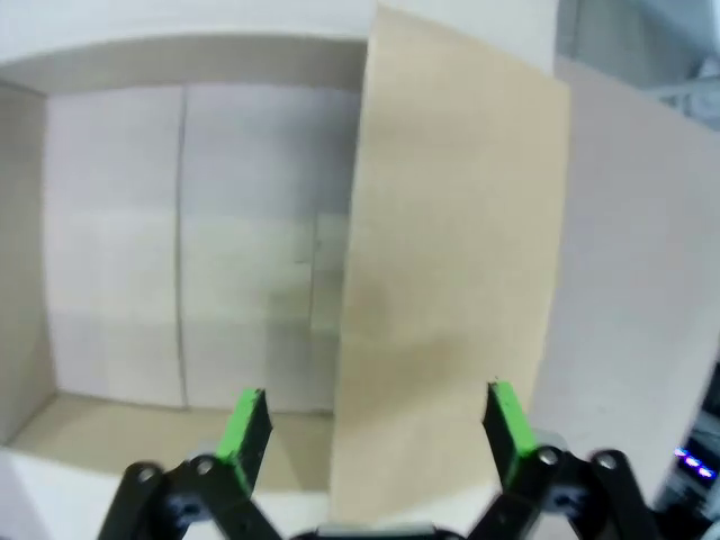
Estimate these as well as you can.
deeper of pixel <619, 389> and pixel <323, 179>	Pixel <619, 389>.
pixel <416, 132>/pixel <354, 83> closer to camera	Pixel <416, 132>.
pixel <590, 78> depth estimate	29.0 cm.
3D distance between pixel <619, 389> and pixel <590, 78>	31.8 cm.
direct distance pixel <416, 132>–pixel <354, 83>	11.6 cm.
